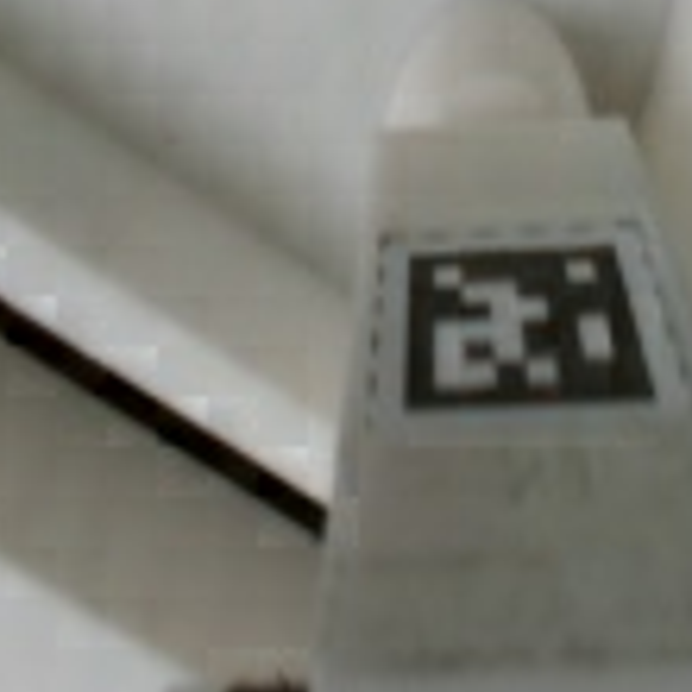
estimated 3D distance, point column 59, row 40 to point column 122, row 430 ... 0.033 meters
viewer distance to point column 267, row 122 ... 0.150 meters
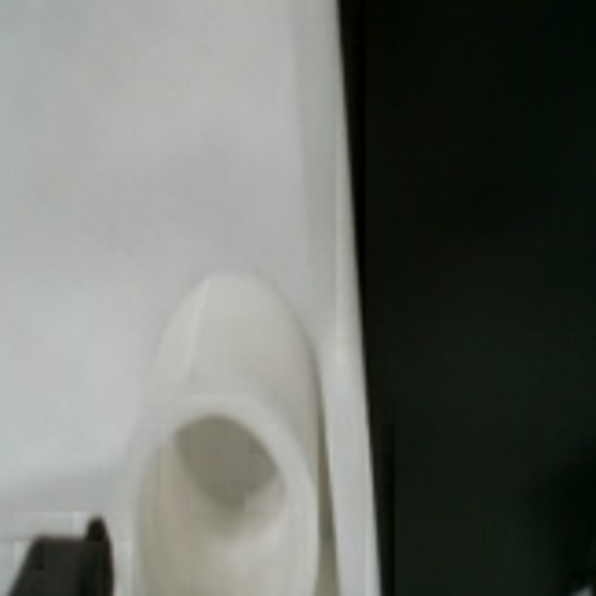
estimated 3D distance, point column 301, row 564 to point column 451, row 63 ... 0.057 meters
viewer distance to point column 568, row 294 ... 0.114 meters
